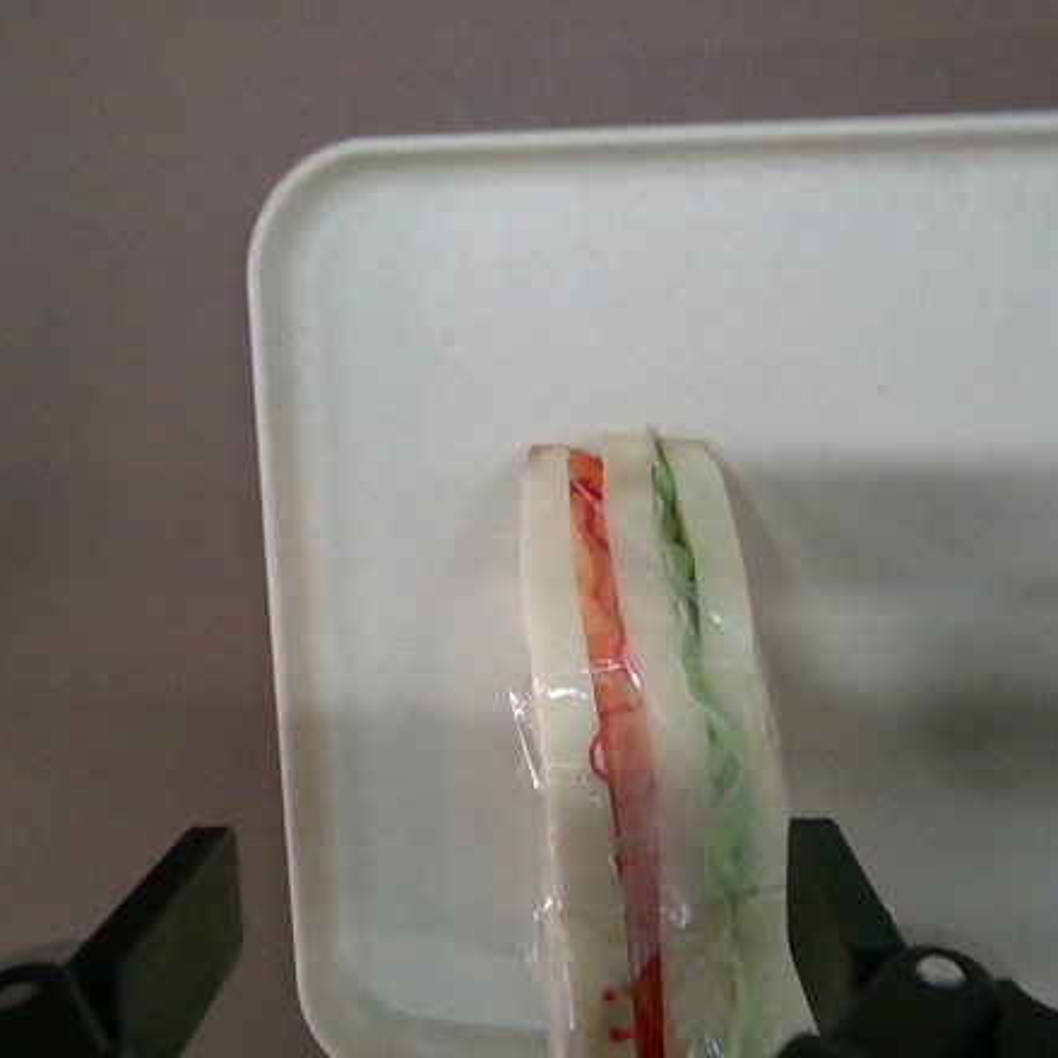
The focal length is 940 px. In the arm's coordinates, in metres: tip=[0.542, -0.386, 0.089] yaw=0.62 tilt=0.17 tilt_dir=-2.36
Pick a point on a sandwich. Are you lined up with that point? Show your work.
Sandwich: at (640, 724)
Going straight down, the gripper lands at: (531, 742)
Gap right in the picture ≈ 0.021 m
Gap up in the picture ≈ 0.003 m
Picture right, in the arm's axes = (cos(yaw), sin(yaw)) = (cos(0.62), sin(0.62)) = (0.814, 0.581)
Picture up, in the arm's axes = (-sin(yaw), cos(yaw)) = (-0.581, 0.814)
Move = gap right * picture right + gap up * picture up = 0.021 * (0.814, 0.581) + 0.003 * (-0.581, 0.814) = (0.015, 0.015) m
Target = tip + move = (0.542, -0.386) + (0.015, 0.015) = (0.557, -0.371) m
Length of the move = sqrt(0.015^2 + 0.015^2) = 0.021 m
Lined up (within 0.02 m)? 0.021 >= 0.02, so no
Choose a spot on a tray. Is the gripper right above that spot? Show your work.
Tray: at (955, 337)
Going straight down, the gripper lands at: (531, 742)
Gap right in the picture ≈ 0.090 m
Gap up in the picture ≈ 0.076 m
Picture right, in the arm's axes = (cos(yaw), sin(yaw)) = (cos(0.62), sin(0.62)) = (0.814, 0.581)
Picture up, in the arm's axes = (-sin(yaw), cos(yaw)) = (-0.581, 0.814)
Move = gap right * picture right + gap up * picture up = 0.090 * (0.814, 0.581) + 0.076 * (-0.581, 0.814) = (0.029, 0.114) m
Target = tip + move = (0.542, -0.386) + (0.029, 0.114) = (0.571, -0.272) m
Length of the move = sqrt(0.029^2 + 0.114^2) = 0.118 m
Lined up (within 0.02 m)? 0.118 >= 0.02, so no
